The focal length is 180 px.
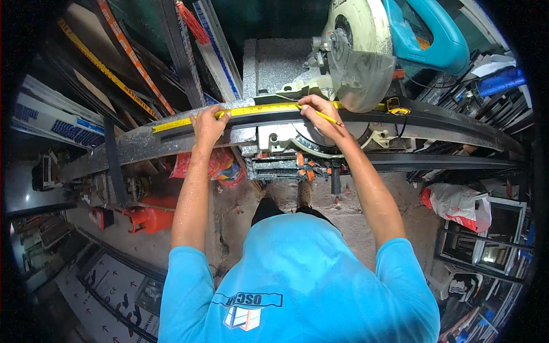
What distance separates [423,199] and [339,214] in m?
0.859

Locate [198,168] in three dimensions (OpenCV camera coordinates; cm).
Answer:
(-17.5, -3.1, 37.9)

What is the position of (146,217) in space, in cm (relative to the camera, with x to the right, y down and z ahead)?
(-96.0, 26.7, 104.3)

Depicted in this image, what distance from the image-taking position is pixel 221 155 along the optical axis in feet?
3.317

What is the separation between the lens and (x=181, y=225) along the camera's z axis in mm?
311

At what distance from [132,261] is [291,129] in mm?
2272

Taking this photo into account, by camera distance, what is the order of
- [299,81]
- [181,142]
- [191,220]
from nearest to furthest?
[191,220], [299,81], [181,142]

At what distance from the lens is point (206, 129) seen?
0.407 metres

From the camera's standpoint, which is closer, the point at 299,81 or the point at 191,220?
the point at 191,220

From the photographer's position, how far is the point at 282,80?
0.571 meters

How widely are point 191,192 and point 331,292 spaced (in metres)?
0.332

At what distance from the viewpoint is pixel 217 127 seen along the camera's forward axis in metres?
0.423

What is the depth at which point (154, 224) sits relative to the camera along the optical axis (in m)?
1.120

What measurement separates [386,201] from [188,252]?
411mm

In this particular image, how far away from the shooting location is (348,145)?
37.3cm

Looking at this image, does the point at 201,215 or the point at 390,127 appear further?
the point at 390,127

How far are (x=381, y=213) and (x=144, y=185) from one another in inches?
64.74

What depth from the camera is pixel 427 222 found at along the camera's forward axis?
1.176 meters

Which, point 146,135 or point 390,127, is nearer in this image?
point 390,127

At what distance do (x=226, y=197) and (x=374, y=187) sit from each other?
127.7 centimetres

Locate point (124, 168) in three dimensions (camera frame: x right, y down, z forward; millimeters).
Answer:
(-996, -95, 855)

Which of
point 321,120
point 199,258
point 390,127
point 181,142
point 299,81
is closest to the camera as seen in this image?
point 199,258

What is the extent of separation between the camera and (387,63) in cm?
15.9
